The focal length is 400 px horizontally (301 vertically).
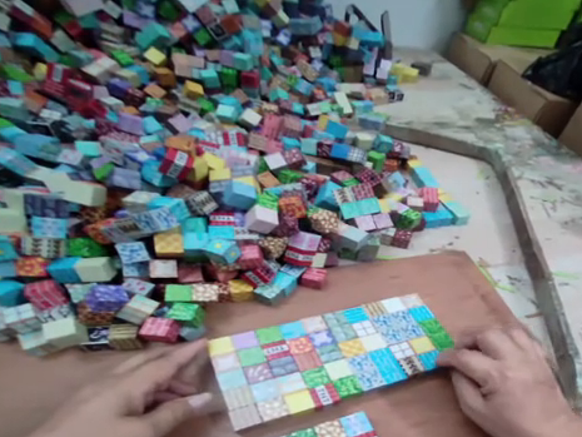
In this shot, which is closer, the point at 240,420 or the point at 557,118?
the point at 240,420

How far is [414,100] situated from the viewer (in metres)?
0.860

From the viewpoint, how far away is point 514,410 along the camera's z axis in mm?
211

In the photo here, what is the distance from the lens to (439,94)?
901 millimetres

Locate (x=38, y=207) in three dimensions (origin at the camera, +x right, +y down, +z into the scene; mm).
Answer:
(-188, -4, 375)

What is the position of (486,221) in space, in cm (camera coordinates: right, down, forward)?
(26.0, -0.1, 51.7)

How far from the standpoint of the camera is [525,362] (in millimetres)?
237

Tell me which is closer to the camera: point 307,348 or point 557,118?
point 307,348

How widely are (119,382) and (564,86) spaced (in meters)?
0.969

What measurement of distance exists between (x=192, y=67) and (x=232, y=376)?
0.592 metres

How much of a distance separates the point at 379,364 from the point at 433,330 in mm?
70

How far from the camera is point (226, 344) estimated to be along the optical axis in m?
0.329

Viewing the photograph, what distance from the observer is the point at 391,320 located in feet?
1.130

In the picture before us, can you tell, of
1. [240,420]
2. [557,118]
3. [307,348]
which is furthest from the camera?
[557,118]

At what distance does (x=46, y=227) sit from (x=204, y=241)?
119 millimetres

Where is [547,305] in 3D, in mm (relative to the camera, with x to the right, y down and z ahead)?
(263, 111, 356)

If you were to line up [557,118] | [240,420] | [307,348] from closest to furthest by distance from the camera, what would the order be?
1. [240,420]
2. [307,348]
3. [557,118]

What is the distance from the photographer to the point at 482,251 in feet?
1.515

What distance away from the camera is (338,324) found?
1.128 feet

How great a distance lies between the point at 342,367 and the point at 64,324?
0.704 ft

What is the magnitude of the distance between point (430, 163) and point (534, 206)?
191mm

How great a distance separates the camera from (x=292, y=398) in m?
0.281
